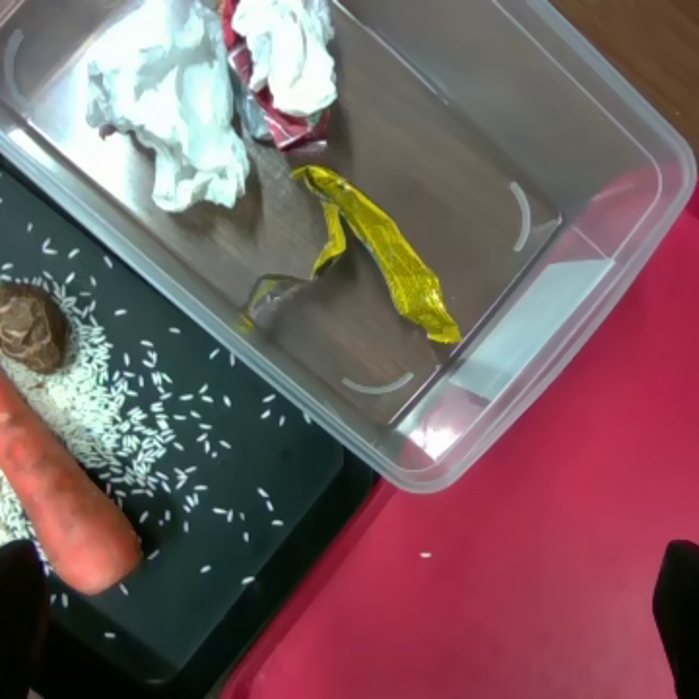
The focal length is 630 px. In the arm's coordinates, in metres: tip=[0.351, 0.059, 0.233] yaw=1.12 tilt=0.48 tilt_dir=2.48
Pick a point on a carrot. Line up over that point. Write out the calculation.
Carrot: at (86, 532)
Where the gripper would land: (303, 417)
Gap right in the image ≈ -0.101 m
Gap up in the image ≈ -0.051 m
Image right, in the arm's axes = (cos(yaw), sin(yaw)) = (cos(1.12), sin(1.12)) = (0.436, 0.900)
Image up, in the arm's axes = (-sin(yaw), cos(yaw)) = (-0.900, 0.436)
Move = gap right × image right + gap up × image up = -0.101 × (0.436, 0.900) + (-0.051) × (-0.900, 0.436) = (0.002, -0.113) m
Goal = tip + move = (0.351, 0.059) + (0.002, -0.113) = (0.353, -0.054) m
Distance to move = √(0.002² + (-0.113)²) = 0.113 m
Lined up before moving (within 0.02 m)? 0.113 ≥ 0.02, so no
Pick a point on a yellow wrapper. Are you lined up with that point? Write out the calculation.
Yellow wrapper: at (348, 206)
Where the gripper would land: (303, 417)
Gap right in the image ≈ 0.018 m
Gap up in the image ≈ 0.103 m
Image right, in the arm's axes = (cos(yaw), sin(yaw)) = (cos(1.12), sin(1.12)) = (0.436, 0.900)
Image up, in the arm's axes = (-sin(yaw), cos(yaw)) = (-0.900, 0.436)
Move = gap right × image right + gap up × image up = 0.018 × (0.436, 0.900) + 0.103 × (-0.900, 0.436) = (-0.085, 0.061) m
Goal = tip + move = (0.351, 0.059) + (-0.085, 0.061) = (0.266, 0.120) m
Distance to move = √((-0.085)² + 0.061²) = 0.105 m
Lined up (within 0.02 m)? 0.105 ≥ 0.02, so no
